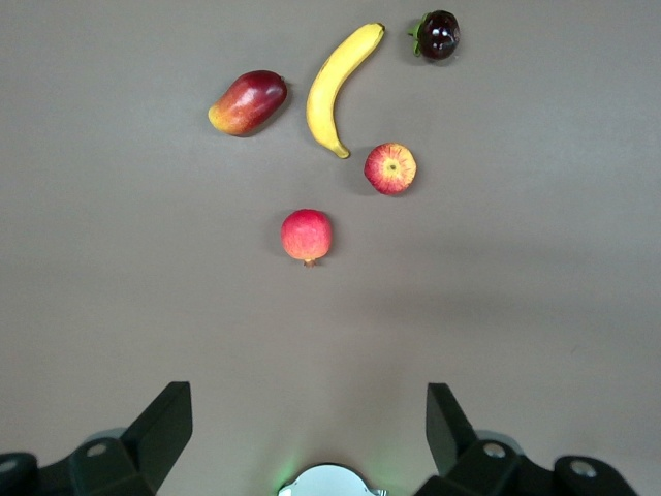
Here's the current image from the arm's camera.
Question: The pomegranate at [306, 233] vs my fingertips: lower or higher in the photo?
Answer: Higher

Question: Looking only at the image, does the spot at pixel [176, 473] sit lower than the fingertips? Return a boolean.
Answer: True

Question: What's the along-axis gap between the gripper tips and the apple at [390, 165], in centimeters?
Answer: ~41.0 centimeters

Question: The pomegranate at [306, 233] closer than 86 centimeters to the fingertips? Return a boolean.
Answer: True

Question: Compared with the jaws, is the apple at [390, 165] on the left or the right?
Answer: Right

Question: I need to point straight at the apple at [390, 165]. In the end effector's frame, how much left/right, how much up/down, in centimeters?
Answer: 8.9 centimeters to the right; 14.8 centimeters up

